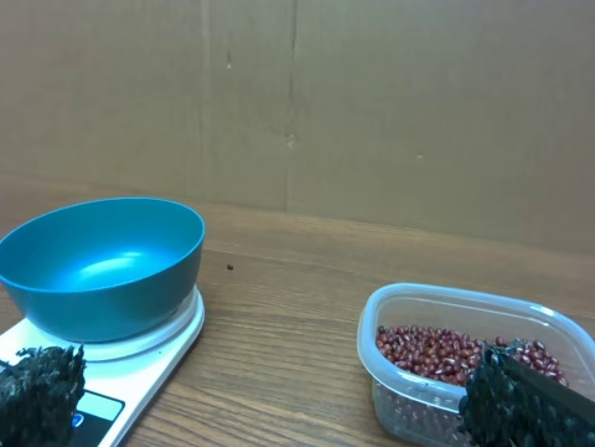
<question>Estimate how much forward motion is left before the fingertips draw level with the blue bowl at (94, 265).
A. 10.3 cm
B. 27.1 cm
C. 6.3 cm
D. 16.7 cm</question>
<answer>B.</answer>
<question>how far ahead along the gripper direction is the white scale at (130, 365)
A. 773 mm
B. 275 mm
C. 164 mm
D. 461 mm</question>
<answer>C.</answer>
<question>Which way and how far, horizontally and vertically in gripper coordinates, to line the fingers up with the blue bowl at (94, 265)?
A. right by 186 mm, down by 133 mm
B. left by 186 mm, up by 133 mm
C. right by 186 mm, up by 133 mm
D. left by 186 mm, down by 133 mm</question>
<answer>D.</answer>
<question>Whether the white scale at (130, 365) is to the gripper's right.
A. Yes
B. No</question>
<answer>B.</answer>
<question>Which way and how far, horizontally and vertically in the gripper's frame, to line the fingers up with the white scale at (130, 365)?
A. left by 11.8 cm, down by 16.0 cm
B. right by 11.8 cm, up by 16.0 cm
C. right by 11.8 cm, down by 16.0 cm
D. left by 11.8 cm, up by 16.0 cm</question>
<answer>A.</answer>
